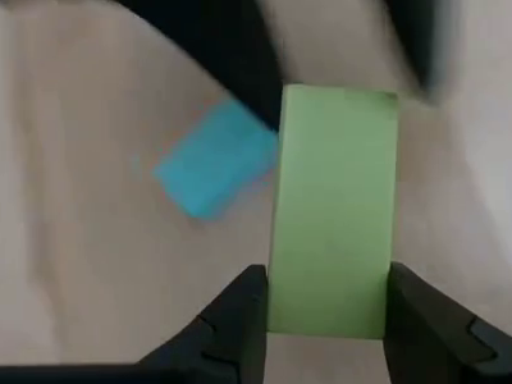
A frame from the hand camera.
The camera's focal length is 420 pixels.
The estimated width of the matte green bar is 2.9 cm.
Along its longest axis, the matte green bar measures 6.3 cm.
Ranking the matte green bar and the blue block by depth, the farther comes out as the blue block.
